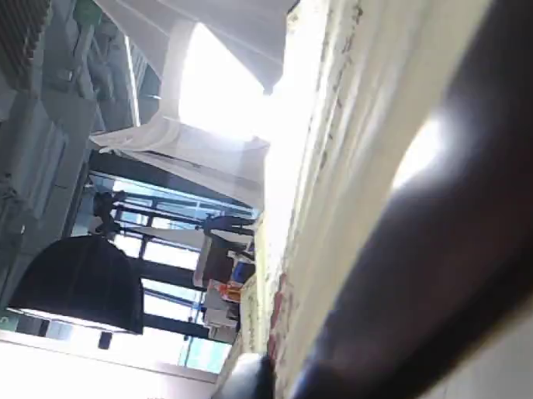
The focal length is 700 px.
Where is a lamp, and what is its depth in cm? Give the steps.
Pixel: (78, 289)
Edge pixels: (26, 268), (143, 291)
Size in the image = √((143 - 26)² + (291 - 268)²) = 119 px
Physical size ≈ 63.0 cm
Distance = focal length · physical size / size in the image = 700 · 63.0 / 119 = 370.6 cm
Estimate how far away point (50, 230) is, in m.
5.492
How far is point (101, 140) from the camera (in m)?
3.040
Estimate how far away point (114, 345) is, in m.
4.305
